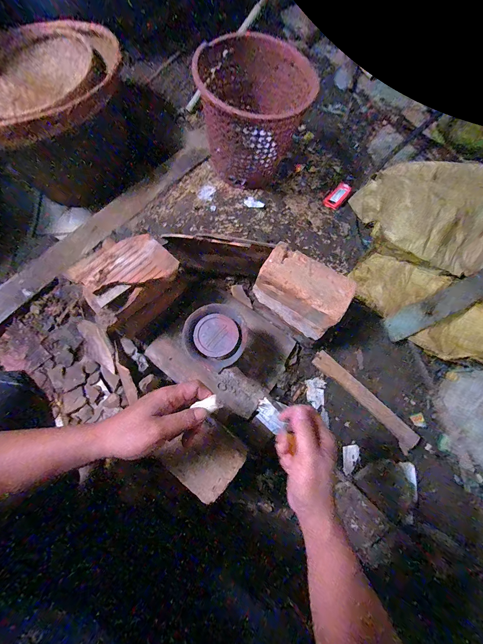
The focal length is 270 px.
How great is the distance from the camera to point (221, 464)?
0.454m

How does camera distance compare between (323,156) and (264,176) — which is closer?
(264,176)

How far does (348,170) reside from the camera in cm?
89.1

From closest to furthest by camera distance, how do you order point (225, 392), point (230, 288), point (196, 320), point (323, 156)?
1. point (196, 320)
2. point (225, 392)
3. point (230, 288)
4. point (323, 156)

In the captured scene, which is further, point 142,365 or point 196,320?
point 142,365

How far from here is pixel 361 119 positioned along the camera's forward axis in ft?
3.186

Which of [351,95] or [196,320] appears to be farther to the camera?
[351,95]

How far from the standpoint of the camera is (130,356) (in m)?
0.681

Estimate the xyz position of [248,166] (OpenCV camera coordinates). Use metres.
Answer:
(0.021, -0.444, 0.762)

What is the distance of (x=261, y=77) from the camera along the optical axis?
0.722 metres

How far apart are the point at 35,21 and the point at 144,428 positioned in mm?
1248

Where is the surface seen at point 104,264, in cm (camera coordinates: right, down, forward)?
(-27.5, -11.5, 53.5)

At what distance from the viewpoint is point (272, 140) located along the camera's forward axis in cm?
68.1

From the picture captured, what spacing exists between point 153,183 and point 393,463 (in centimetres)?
103.4

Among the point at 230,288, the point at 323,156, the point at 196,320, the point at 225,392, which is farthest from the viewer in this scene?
the point at 323,156

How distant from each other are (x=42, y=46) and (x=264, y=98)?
72.7 centimetres

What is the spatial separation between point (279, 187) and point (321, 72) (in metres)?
0.548

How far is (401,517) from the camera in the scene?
1.975 ft

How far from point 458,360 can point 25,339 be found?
113.0cm

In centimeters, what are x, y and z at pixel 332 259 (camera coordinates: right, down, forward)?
(27.2, -18.5, 79.6)

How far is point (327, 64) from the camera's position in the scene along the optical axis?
1002mm

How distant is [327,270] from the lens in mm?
573

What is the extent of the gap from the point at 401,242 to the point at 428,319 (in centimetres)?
21.5
